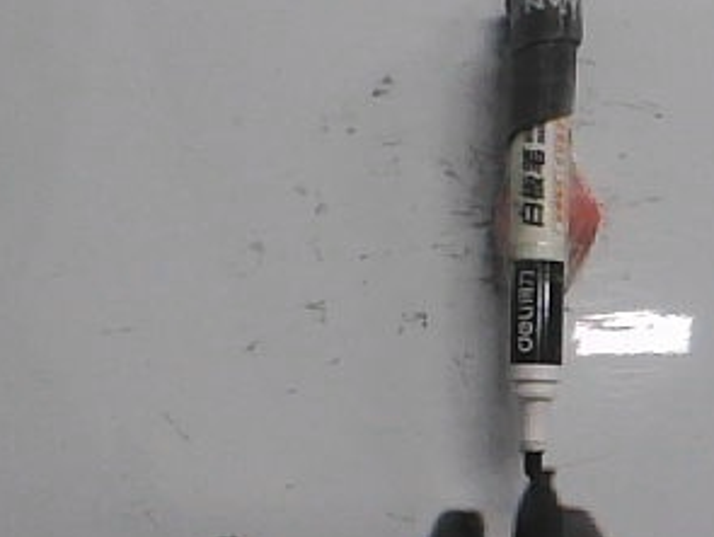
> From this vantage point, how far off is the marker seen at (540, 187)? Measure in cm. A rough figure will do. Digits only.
31
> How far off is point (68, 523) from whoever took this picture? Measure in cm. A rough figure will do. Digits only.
35
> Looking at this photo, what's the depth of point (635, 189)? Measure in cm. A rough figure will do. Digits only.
34
